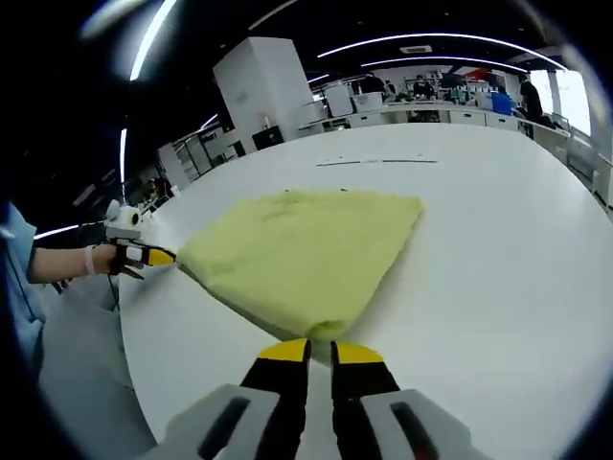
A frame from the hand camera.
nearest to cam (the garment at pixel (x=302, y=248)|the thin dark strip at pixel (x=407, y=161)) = garment
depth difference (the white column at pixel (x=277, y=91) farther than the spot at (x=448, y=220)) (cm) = 202
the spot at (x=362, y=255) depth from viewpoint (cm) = 17
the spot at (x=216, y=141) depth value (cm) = 449
